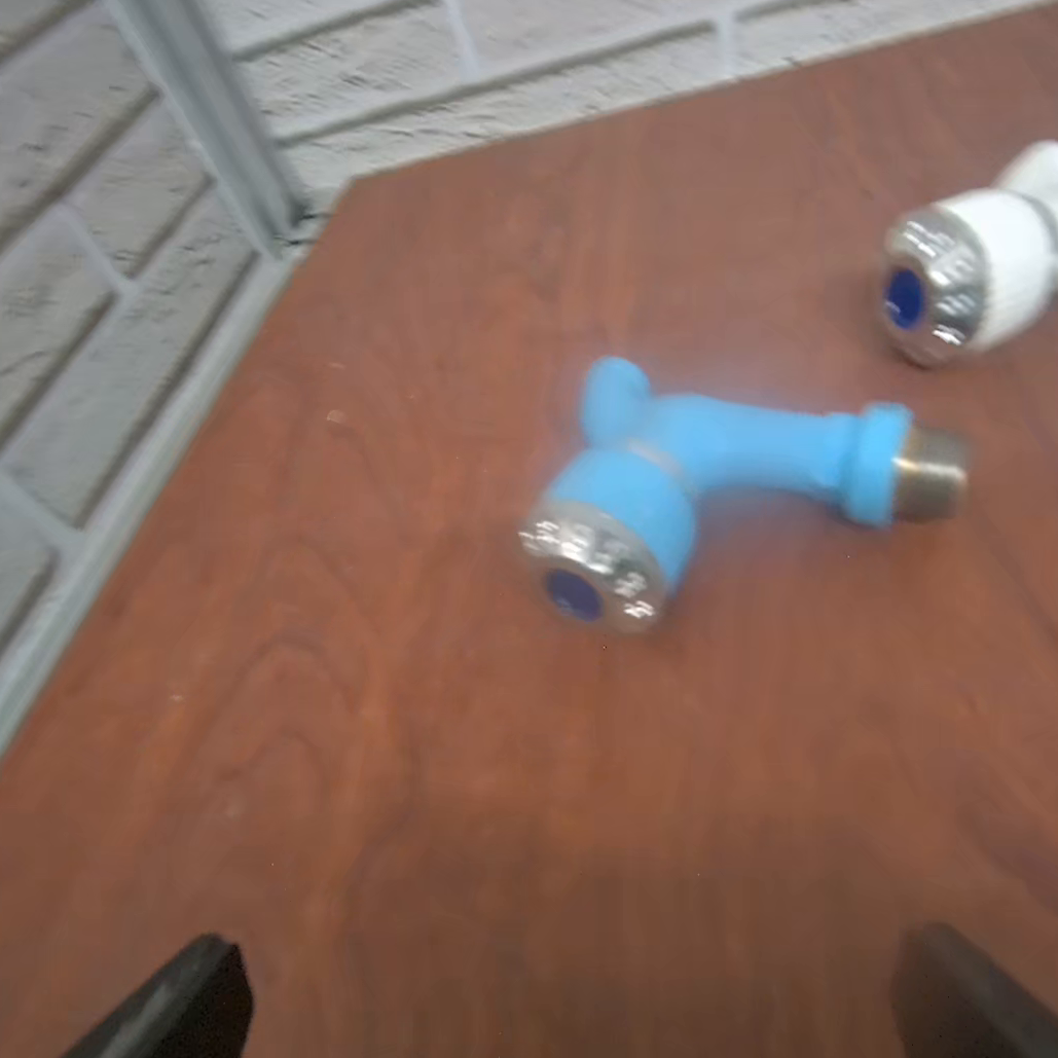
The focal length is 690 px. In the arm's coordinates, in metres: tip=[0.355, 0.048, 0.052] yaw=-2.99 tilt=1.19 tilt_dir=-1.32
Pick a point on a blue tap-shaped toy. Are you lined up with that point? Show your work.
Blue tap-shaped toy: at (685, 481)
Where the gripper would land if lowered straight down: (635, 1015)
Offset right in the image: about 0.022 m
Offset up in the image: about 0.100 m
Image right, in the arm's axes = (cos(yaw), sin(yaw)) = (cos(-2.99), sin(-2.99)) = (-0.989, -0.151)
Image up, in the arm's axes = (-sin(yaw), cos(yaw)) = (0.151, -0.989)
Move = offset right * image right + offset up * image up = 0.022 * (-0.989, -0.151) + 0.100 * (0.151, -0.989) = (-0.007, -0.102) m
Target = tip + move = (0.355, 0.048) + (-0.007, -0.102) = (0.348, -0.054) m
Distance to move = sqrt((-0.007)^2 + (-0.102)^2) = 0.102 m
Lined up (within 0.02 m)? 0.102 >= 0.02, so no
